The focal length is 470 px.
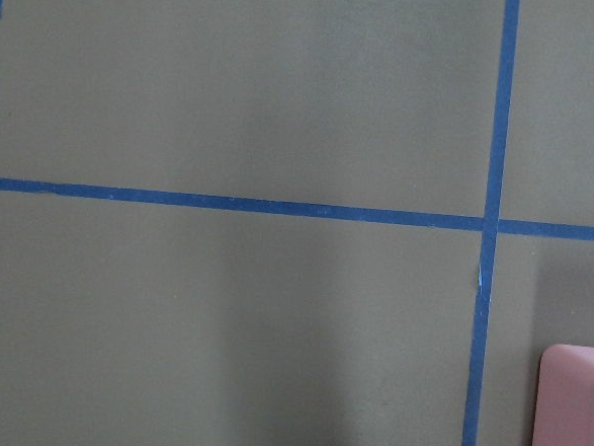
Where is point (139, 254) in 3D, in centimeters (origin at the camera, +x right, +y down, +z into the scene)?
(-12.3, 2.5, 36.8)

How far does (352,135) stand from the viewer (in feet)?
1.138

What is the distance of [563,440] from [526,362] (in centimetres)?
6.4

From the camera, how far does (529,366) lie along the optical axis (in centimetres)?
33.3

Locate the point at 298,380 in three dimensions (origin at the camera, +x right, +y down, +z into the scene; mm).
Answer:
(1, 119, 354)

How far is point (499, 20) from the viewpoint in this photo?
33.3 cm

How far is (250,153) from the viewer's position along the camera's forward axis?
0.357 meters

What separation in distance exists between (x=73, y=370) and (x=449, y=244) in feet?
1.015

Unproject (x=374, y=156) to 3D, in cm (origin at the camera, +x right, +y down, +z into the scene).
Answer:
(5.8, -4.9, 34.5)

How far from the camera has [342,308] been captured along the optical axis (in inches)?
13.76

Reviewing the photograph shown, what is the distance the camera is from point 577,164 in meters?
0.327

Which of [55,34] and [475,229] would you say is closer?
[475,229]

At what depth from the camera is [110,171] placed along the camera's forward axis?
0.371m

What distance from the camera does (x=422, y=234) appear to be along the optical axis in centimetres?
34.1

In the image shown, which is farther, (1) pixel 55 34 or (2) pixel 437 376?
(1) pixel 55 34

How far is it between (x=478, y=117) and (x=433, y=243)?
0.097 meters

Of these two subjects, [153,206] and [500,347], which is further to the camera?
[153,206]

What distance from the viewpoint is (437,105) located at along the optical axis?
0.339m

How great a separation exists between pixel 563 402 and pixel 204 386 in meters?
0.248

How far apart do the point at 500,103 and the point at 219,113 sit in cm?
20.7

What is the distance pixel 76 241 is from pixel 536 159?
0.354m
